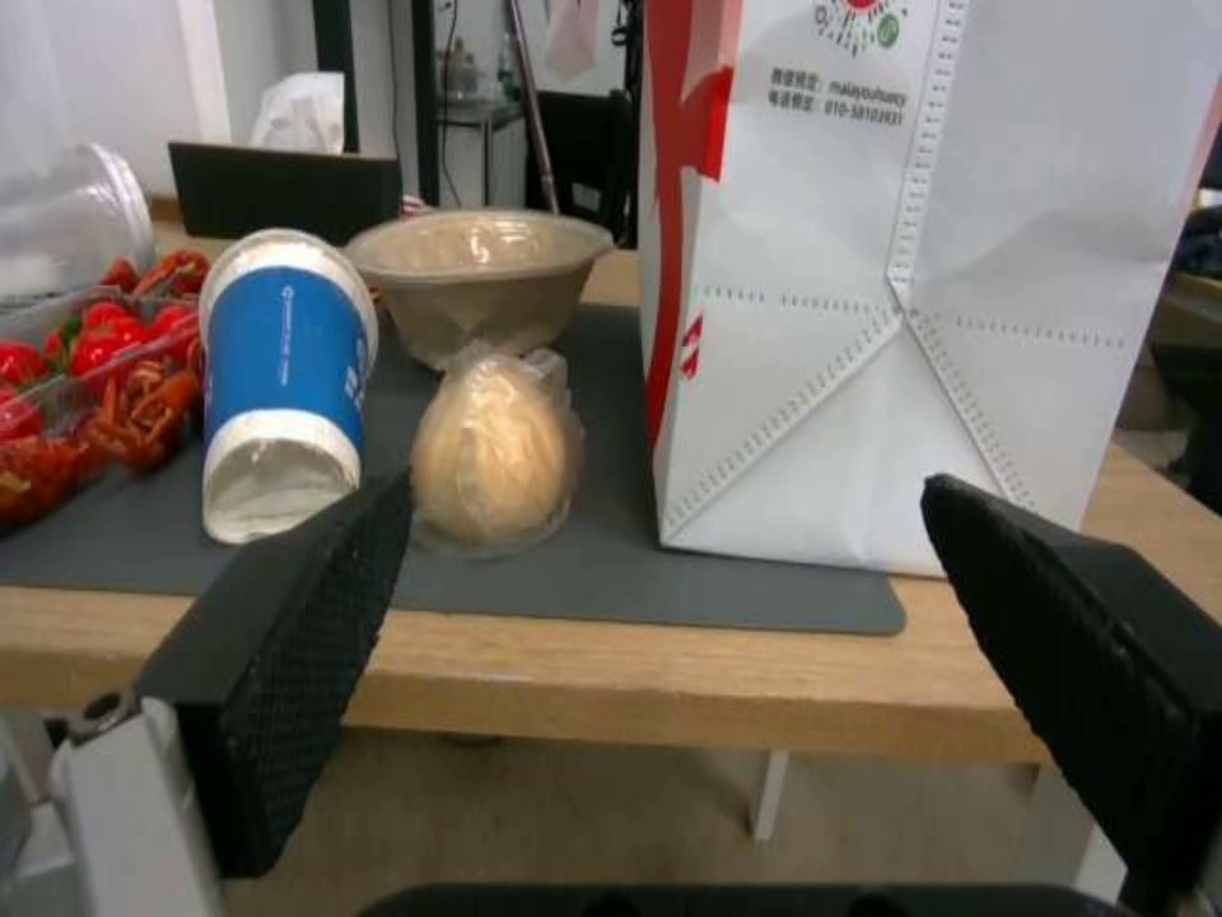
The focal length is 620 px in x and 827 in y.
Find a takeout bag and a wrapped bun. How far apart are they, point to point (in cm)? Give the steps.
Takeout bag: pixel (917, 279), depth ≈ 26.1 cm
Wrapped bun: pixel (494, 455), depth ≈ 28.3 cm
Offset across the image ≈ 19.2 cm
Depth offset = 28.3 - 26.1 = 2.2 cm
Total distance = √(offset across the image² + depth offset²) = √(19.2² + 2.2²) = 19.3 cm
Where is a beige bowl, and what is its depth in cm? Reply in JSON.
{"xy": [477, 277], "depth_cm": 40.8}
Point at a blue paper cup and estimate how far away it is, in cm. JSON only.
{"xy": [280, 381], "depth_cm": 29.1}
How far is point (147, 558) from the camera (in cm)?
28.1
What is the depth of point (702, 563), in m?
0.301
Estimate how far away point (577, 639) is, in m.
0.259
